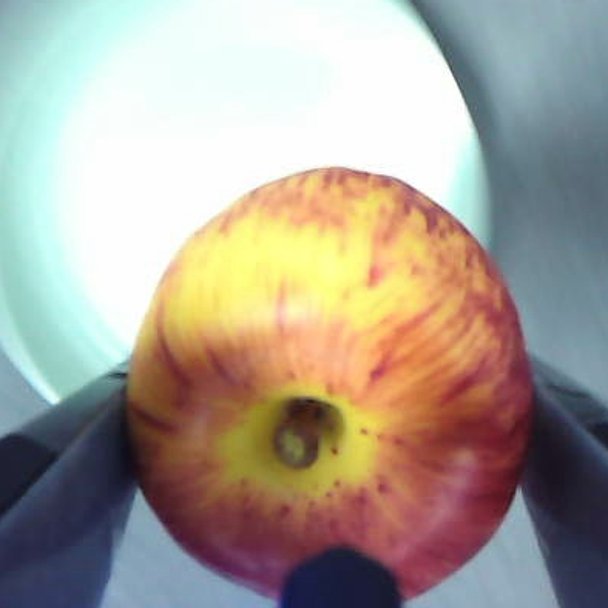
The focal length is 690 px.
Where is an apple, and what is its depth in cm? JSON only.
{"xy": [329, 388], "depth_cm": 10.8}
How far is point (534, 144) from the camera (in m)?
0.27
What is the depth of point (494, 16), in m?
0.28
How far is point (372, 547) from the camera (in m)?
0.11
